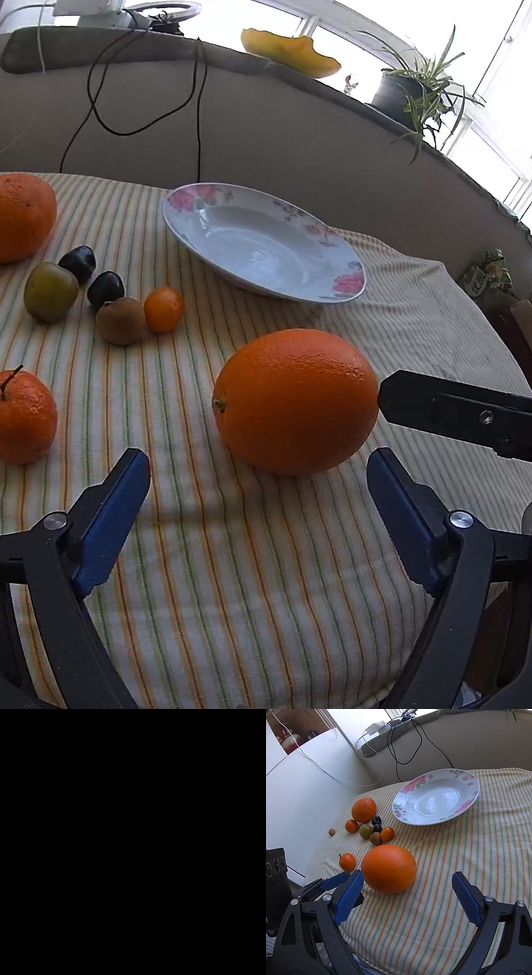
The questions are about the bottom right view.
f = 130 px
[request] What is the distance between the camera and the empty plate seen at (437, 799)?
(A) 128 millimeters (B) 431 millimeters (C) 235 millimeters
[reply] (C)
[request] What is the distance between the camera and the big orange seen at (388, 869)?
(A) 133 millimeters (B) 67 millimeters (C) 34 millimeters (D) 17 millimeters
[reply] (A)
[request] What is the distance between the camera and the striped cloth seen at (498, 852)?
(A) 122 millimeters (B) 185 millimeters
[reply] (A)
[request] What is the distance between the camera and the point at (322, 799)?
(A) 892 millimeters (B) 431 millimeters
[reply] (B)
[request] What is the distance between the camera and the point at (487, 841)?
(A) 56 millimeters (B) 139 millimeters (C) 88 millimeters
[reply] (B)
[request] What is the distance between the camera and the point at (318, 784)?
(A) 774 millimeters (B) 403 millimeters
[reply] (B)
